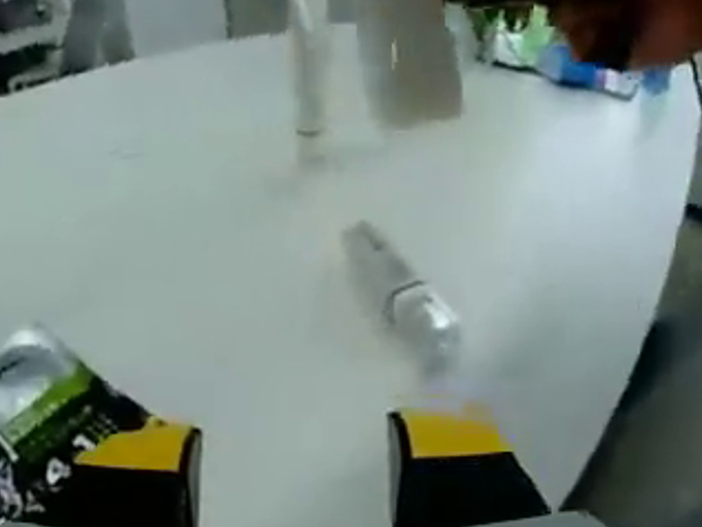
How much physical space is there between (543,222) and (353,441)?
0.287 meters

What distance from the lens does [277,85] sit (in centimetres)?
78.0

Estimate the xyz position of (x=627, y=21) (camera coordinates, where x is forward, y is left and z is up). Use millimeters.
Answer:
(204, -161, 127)

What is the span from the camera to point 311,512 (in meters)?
0.198

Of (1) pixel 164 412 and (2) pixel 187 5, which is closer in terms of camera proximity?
(1) pixel 164 412

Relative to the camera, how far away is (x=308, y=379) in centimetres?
26.4

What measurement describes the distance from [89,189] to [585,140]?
65.2 centimetres

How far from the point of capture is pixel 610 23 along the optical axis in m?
0.210

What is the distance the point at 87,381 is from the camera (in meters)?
0.240

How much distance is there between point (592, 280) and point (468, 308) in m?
0.119

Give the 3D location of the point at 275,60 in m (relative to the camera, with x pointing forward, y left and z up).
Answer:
(0.953, 0.160, 0.443)

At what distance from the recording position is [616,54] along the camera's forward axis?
0.727 ft

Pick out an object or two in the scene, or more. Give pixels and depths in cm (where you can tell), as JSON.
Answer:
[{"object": "white tube", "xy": [306, 60], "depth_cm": 43.3}, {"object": "clear bottle", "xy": [399, 291]}]

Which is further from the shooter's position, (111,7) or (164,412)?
(111,7)

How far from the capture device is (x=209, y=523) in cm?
18.7

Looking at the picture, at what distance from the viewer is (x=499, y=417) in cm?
24.6

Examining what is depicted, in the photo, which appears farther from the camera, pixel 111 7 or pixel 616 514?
pixel 111 7

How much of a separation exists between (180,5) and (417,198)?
277.4cm
